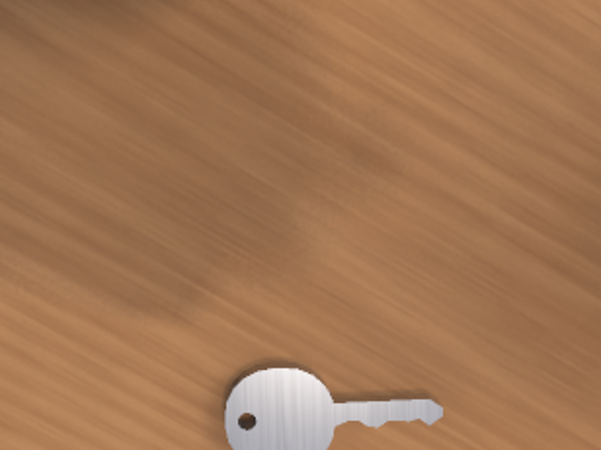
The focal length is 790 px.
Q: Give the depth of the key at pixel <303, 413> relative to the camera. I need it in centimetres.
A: 17.6 cm
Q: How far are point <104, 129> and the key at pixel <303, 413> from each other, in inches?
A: 3.0 in
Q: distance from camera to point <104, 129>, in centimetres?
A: 16.1 cm
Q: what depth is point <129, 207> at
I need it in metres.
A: 0.165 m
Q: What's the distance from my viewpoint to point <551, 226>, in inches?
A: 7.0 in
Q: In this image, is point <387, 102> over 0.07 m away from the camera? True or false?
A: true
